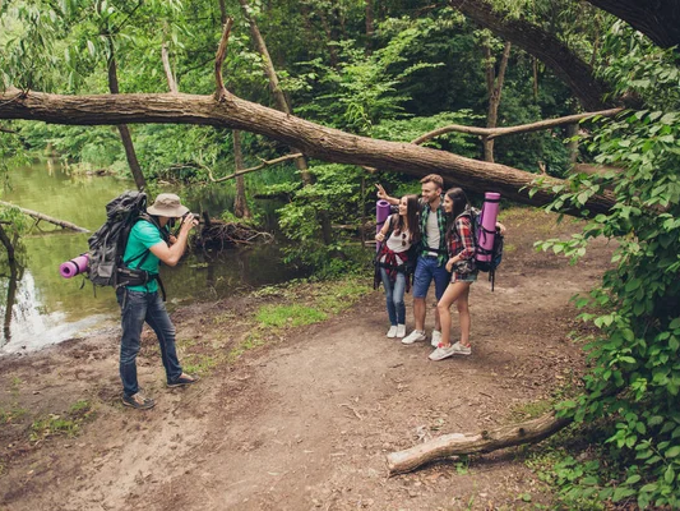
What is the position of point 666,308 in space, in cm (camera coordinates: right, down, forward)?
(222, 36, 337)

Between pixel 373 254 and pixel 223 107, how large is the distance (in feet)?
18.2

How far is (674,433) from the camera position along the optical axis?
285cm

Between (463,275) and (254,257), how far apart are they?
8.58 meters

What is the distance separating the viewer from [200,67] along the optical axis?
43.4 feet

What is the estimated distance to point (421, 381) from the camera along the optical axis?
5.25 metres

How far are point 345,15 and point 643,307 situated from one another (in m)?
14.6

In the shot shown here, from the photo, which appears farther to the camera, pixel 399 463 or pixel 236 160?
pixel 236 160

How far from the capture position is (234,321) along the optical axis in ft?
26.5

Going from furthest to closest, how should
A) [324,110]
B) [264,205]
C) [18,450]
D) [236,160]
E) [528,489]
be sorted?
[264,205] → [236,160] → [324,110] → [18,450] → [528,489]

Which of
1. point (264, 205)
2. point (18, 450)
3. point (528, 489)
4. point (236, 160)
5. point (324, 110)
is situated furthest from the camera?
point (264, 205)

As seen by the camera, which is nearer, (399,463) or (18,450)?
(399,463)

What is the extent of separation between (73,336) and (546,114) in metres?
15.7

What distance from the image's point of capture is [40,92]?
597 centimetres

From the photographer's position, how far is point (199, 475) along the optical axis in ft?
13.9

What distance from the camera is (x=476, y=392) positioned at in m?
4.93

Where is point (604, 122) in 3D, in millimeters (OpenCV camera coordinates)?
(2078, -1049, 3898)

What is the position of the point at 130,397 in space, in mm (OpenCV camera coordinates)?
(-2285, 1553, 5362)

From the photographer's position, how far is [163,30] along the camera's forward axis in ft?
24.2

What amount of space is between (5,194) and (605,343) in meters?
27.8

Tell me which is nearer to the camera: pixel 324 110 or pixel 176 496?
pixel 176 496

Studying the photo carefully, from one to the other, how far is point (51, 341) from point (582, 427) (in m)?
8.07

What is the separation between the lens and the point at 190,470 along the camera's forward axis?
434cm
